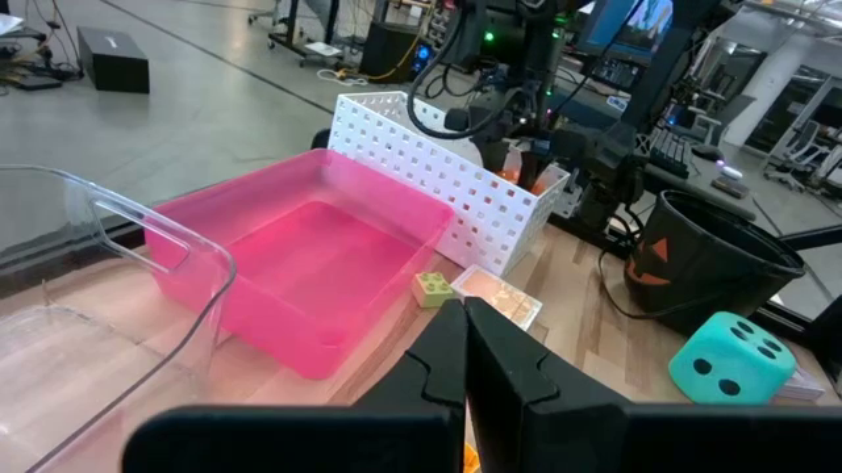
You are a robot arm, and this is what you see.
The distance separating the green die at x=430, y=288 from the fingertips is 323 mm.
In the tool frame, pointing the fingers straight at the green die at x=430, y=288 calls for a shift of 5 mm left and 137 mm down.
